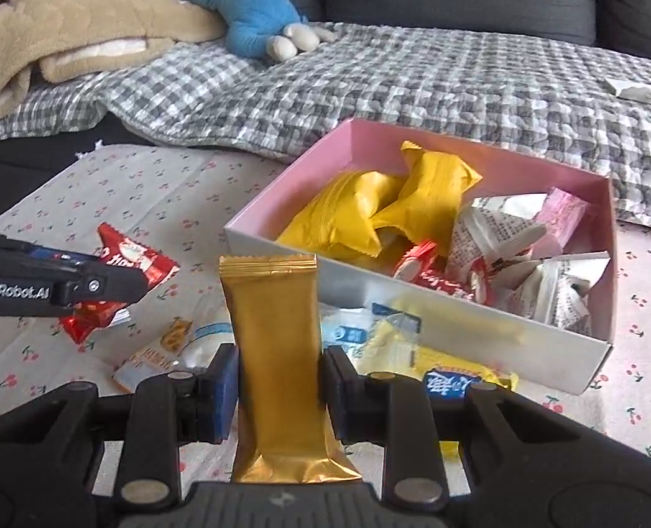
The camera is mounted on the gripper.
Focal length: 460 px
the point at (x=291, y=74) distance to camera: 57 centimetres
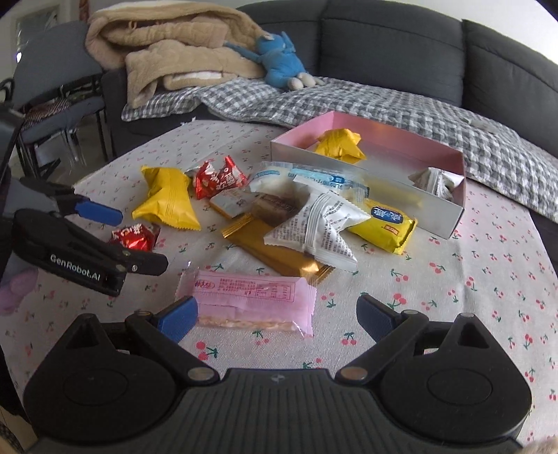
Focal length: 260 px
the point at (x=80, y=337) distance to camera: 7 centimetres
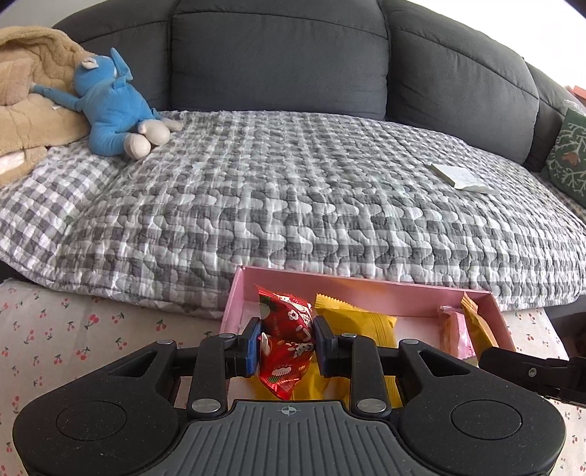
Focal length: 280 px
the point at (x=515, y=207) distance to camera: 35 centimetres
